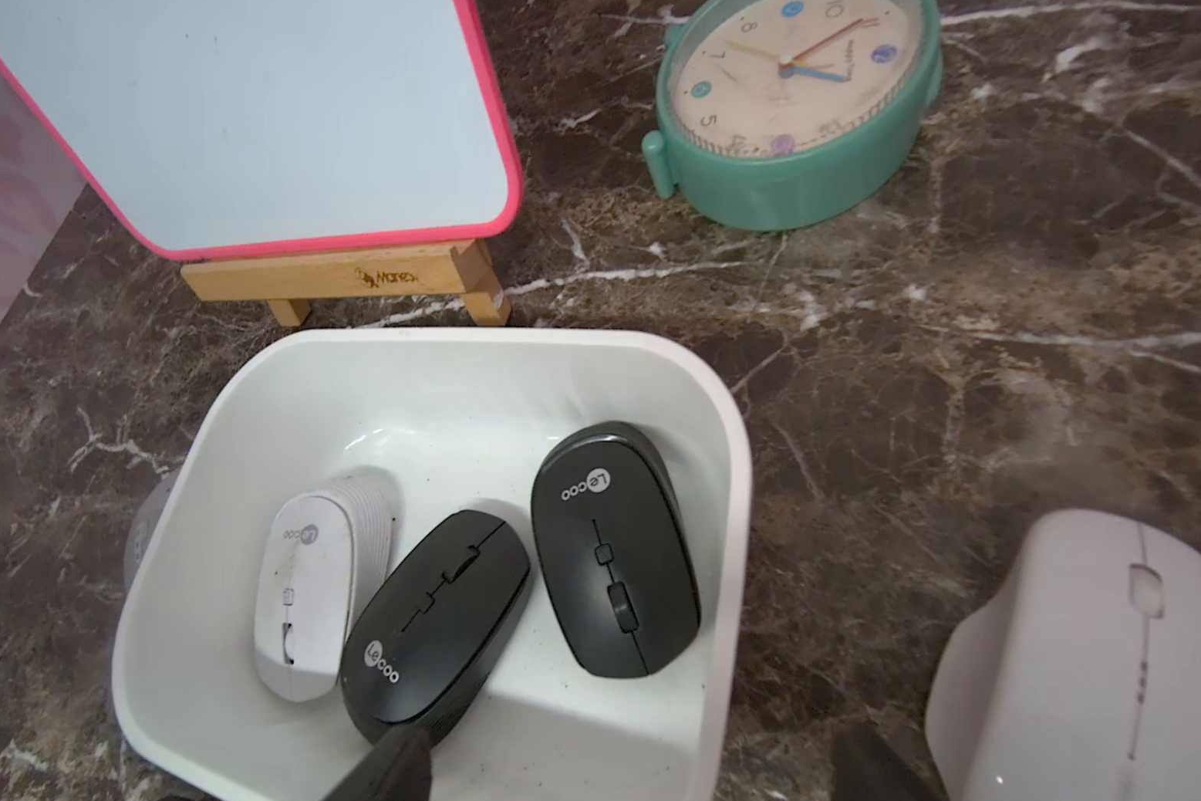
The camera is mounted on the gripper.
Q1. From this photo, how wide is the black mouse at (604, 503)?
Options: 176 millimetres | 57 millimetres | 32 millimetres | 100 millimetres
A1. 57 millimetres

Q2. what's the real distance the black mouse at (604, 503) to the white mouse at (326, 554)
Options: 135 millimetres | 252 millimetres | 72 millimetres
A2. 135 millimetres

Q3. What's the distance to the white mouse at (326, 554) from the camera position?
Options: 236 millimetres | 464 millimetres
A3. 236 millimetres

